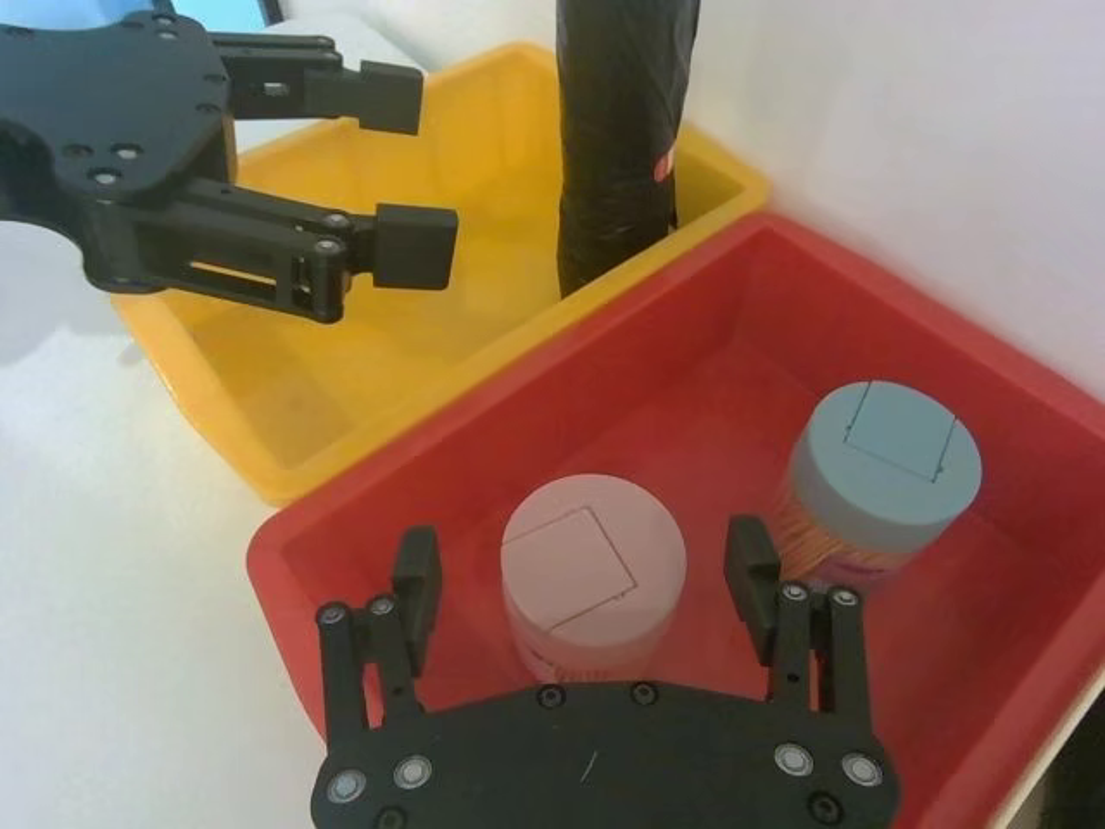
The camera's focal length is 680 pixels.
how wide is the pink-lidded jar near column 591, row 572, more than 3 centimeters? yes
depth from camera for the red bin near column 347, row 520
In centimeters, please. Maybe 21.1 centimeters.
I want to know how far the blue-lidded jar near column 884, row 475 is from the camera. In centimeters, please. Roughly 19.2 centimeters from the viewpoint.
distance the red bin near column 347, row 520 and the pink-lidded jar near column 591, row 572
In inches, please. approx 3.2 inches
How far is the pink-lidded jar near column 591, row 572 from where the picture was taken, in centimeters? 17.7 centimeters or so.
